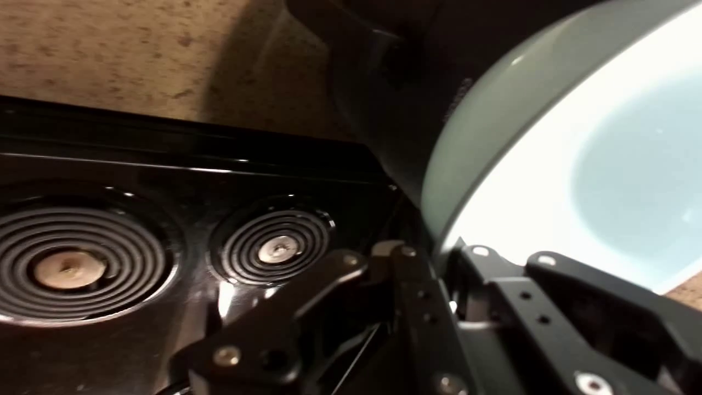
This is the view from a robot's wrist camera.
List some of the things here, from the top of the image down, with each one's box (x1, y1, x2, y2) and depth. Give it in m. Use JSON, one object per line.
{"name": "black pot", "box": [287, 0, 599, 205], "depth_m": 0.326}
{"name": "black electric stove", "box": [0, 97, 400, 395], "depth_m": 0.451}

